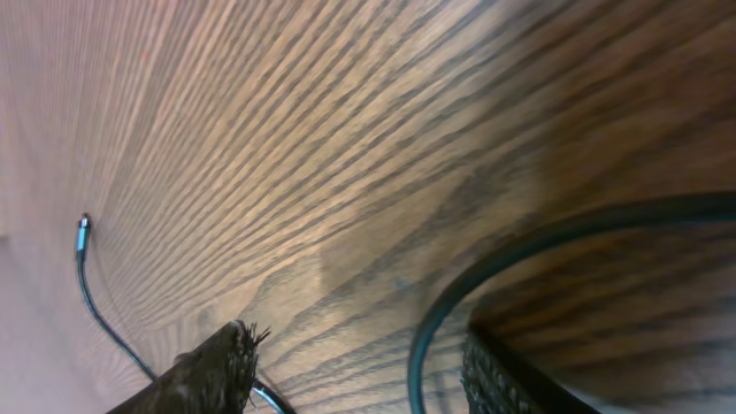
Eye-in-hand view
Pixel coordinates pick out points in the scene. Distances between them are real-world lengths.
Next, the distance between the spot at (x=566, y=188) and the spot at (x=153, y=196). That's roughly 18.8 cm.
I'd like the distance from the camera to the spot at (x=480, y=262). 8.9 cm or so.
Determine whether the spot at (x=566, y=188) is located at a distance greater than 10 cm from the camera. No.
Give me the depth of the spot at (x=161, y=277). Around 22.2 cm.
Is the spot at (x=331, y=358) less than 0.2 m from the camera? Yes.
